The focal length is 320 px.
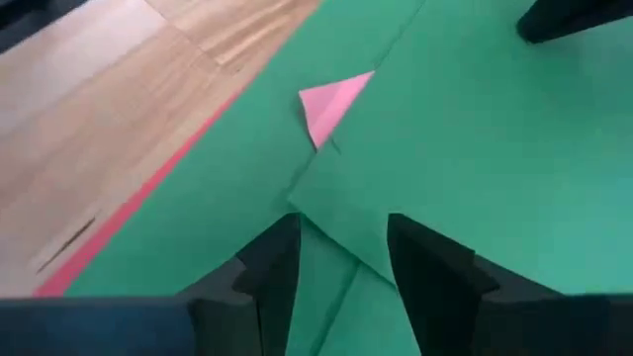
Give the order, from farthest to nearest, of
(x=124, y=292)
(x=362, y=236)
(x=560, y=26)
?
(x=560, y=26) > (x=362, y=236) > (x=124, y=292)

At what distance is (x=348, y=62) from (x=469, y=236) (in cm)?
8.8

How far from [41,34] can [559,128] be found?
0.737 feet

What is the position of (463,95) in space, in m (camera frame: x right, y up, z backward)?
(0.070, 0.039, -0.151)

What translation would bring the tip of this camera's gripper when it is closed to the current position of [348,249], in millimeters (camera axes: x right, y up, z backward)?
(2, -7, -7)

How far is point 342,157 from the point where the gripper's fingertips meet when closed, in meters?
0.031

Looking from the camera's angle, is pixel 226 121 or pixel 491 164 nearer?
pixel 226 121

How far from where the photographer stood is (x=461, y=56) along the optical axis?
15.7 centimetres

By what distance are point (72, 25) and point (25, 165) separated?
50mm

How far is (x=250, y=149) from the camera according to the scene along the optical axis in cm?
11.4

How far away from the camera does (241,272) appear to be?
0.065m

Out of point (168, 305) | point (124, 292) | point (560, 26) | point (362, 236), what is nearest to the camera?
point (168, 305)

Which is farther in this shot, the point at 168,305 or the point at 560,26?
the point at 560,26

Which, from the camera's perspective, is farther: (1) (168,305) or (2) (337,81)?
(2) (337,81)

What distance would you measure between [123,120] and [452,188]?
0.127 m

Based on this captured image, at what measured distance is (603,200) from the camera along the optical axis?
6.37 inches

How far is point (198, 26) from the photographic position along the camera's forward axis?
0.120 meters

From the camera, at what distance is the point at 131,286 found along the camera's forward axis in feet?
0.307

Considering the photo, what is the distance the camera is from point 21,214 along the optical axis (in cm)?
9.0

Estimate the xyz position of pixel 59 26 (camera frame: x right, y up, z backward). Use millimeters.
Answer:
(-85, 51, -106)

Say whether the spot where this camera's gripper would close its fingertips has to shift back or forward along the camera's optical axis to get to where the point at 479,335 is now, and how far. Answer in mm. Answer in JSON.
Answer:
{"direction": "back", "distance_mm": 52}

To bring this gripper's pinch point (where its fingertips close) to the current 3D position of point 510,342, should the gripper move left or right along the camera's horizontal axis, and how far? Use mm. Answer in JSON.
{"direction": "right", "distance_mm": 20}

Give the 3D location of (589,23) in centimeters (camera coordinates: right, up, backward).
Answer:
(13.9, 7.9, -16.1)

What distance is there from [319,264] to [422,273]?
0.139 feet

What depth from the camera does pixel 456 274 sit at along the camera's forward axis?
0.066 m

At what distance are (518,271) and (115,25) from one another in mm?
184

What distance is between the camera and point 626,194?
167 mm
